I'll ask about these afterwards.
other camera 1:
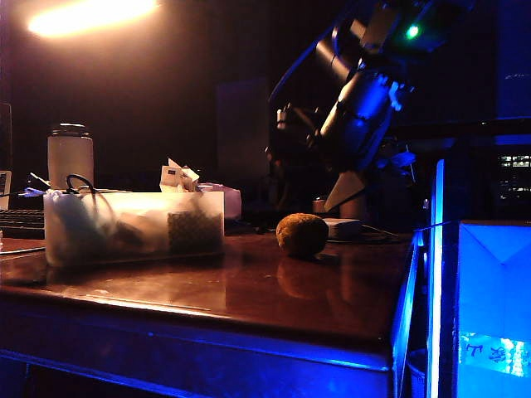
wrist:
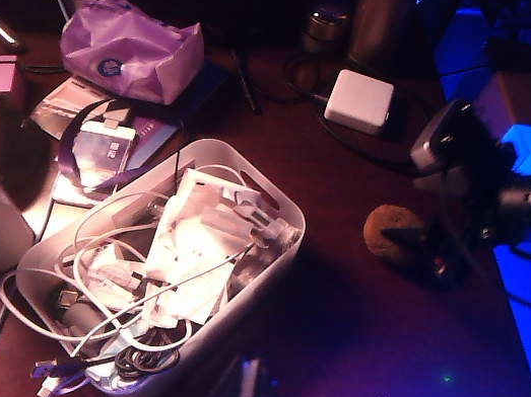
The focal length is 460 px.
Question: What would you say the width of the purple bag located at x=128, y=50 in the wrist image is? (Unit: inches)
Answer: 3.8 inches

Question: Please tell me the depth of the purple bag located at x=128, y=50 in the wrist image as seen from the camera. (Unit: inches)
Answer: 20.6 inches

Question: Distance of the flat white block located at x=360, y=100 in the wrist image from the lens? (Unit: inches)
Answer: 23.9 inches

